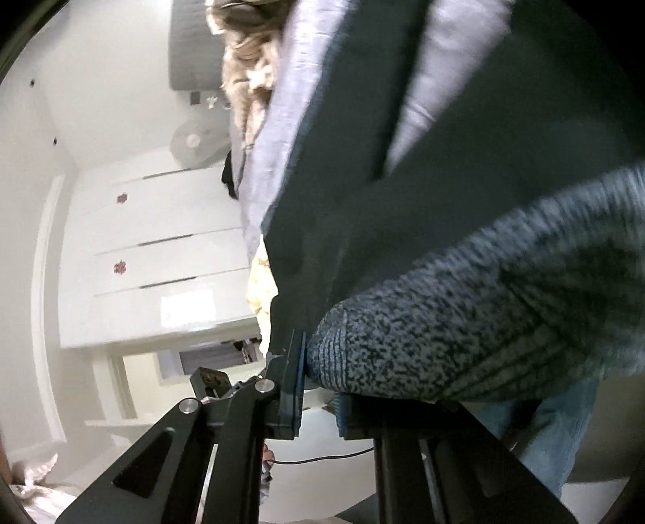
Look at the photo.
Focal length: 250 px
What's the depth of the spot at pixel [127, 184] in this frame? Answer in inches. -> 68.4
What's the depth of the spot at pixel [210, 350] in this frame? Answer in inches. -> 141.0
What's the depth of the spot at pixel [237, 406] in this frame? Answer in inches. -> 2.7
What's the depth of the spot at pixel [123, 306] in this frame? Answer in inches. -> 60.6
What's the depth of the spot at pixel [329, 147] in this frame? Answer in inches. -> 9.4
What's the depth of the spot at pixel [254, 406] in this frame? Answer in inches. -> 2.7
